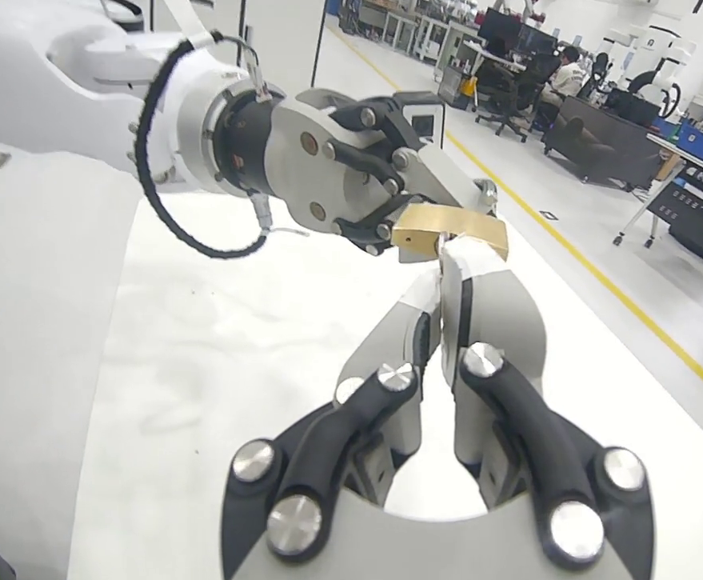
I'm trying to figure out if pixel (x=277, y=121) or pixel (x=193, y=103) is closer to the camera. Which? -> Pixel (x=277, y=121)
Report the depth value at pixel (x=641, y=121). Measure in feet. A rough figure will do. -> 11 feet
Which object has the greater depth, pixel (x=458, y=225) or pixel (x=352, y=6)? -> Pixel (x=352, y=6)
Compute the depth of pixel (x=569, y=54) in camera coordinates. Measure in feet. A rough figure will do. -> 12 feet
